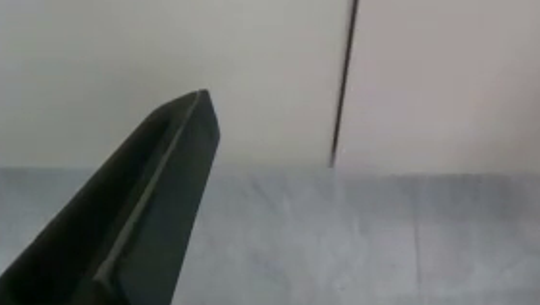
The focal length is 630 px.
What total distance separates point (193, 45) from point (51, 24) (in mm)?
97

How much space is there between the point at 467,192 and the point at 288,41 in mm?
485

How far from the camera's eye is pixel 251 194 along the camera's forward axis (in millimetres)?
875

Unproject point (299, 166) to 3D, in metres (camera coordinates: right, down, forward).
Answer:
(0.037, 0.016, 0.738)

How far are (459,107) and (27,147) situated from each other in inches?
16.92

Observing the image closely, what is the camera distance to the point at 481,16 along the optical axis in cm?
45.2

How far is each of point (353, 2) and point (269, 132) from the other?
23.3 cm

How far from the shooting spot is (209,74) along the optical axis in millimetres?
543

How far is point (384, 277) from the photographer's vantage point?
827 millimetres

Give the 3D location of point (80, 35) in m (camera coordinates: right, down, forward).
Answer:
(-0.134, -0.085, 0.491)

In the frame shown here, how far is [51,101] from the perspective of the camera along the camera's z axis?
0.59 meters

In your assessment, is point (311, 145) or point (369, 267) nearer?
point (311, 145)

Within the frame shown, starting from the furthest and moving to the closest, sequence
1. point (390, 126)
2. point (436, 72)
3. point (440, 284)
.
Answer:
point (440, 284)
point (390, 126)
point (436, 72)

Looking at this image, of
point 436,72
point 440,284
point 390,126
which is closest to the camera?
point 436,72

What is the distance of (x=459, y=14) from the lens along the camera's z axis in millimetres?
451

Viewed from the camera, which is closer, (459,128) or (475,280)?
(459,128)

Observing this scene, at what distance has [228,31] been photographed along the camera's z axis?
0.48 m

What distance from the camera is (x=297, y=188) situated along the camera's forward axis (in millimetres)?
877

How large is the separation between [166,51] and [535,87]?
1.081 feet

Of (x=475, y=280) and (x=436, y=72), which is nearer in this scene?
(x=436, y=72)

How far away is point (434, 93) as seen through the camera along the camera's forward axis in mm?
568

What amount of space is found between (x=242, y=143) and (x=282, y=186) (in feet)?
0.70

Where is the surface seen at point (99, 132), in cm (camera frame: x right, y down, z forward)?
(-15.9, -2.0, 65.0)
